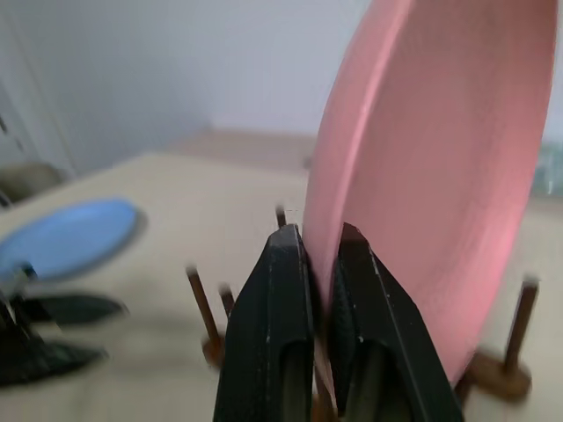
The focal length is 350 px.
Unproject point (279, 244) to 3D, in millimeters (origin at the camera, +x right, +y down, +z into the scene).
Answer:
(0, 7, 75)

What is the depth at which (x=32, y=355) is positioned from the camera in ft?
0.66

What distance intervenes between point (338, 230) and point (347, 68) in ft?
0.11

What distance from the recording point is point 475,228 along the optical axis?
191 millimetres

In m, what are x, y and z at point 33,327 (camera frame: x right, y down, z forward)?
(-0.169, 0.081, 0.239)

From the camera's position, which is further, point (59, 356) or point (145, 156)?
point (145, 156)

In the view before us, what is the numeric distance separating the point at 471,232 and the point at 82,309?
0.25 m

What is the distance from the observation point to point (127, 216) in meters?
0.53

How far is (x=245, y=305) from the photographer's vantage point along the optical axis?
0.07 m

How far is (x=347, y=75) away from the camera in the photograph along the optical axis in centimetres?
7.1

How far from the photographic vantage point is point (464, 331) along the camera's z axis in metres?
0.18

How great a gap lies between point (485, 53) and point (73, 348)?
0.26 meters

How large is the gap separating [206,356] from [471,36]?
0.27m

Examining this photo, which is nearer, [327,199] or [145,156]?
[327,199]

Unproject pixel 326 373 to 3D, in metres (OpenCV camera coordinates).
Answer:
(0.011, 0.035, 0.074)

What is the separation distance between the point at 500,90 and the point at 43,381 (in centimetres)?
28.2

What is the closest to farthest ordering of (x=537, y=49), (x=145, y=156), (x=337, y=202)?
(x=337, y=202) < (x=537, y=49) < (x=145, y=156)

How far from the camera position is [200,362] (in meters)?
0.28

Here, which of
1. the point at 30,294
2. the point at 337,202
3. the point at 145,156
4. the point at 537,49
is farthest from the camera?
the point at 145,156

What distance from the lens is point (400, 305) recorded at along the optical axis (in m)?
0.07

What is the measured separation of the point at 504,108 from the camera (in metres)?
0.18

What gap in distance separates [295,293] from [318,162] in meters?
0.03

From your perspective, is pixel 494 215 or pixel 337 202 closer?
pixel 337 202
